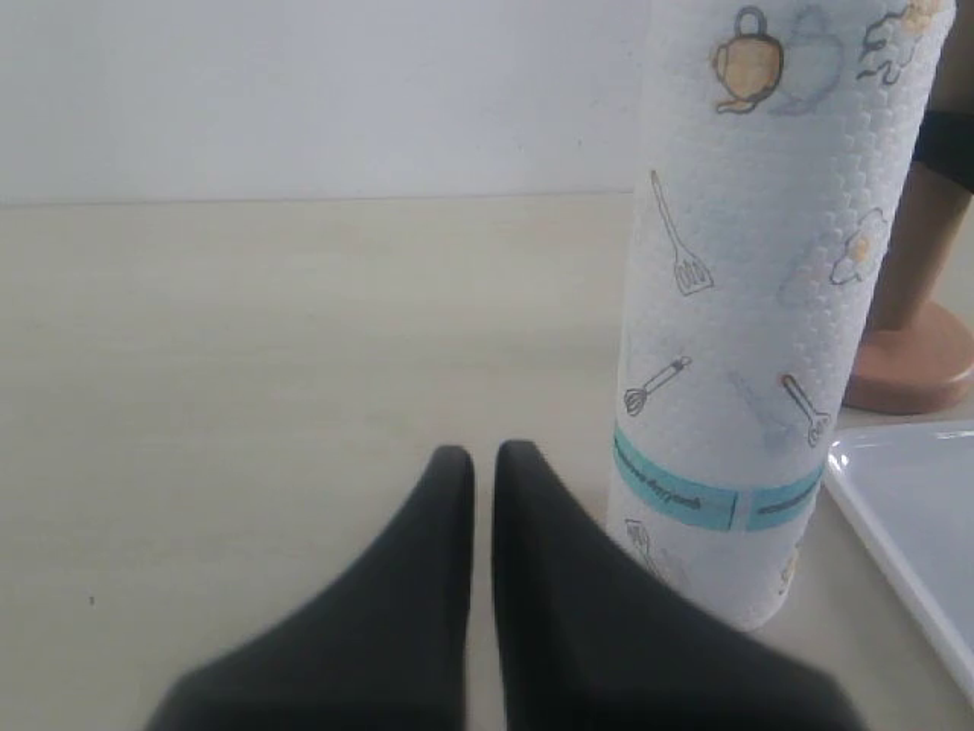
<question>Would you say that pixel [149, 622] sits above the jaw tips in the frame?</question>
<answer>No.</answer>
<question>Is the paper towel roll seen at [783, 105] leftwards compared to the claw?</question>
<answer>No</answer>
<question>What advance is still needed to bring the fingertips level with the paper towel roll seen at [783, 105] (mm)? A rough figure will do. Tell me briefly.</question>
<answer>99 mm.</answer>
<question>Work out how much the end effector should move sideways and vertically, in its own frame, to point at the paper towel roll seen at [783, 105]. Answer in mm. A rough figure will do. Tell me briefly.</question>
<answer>Move 74 mm to the right and 58 mm up.</answer>
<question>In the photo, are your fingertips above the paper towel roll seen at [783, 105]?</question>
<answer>No.</answer>
